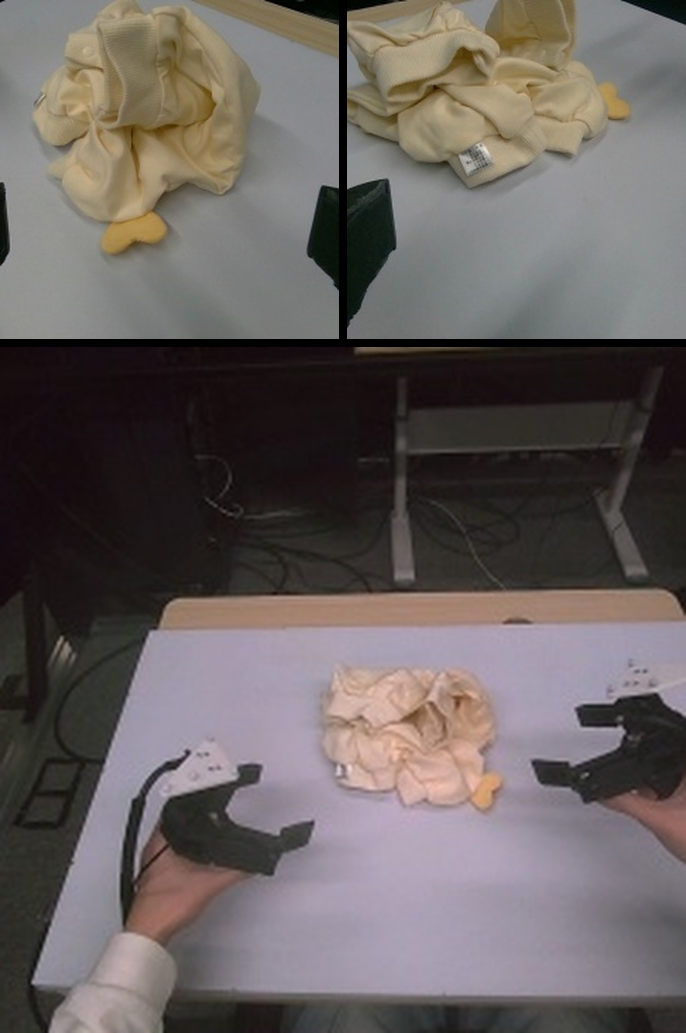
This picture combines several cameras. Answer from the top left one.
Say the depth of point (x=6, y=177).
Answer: Depth: 255 mm.
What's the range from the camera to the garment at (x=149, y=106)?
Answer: 214 mm, roughly.
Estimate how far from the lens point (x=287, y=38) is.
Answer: That's 405 mm.
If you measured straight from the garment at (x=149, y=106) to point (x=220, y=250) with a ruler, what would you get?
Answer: Best guess: 111 mm.
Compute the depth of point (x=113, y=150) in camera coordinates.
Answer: 218 mm, roughly.
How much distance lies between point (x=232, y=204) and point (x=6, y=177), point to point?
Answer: I get 192 mm.
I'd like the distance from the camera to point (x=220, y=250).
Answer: Looks like 217 mm.
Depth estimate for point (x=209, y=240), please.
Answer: It's roughly 221 mm from the lens.
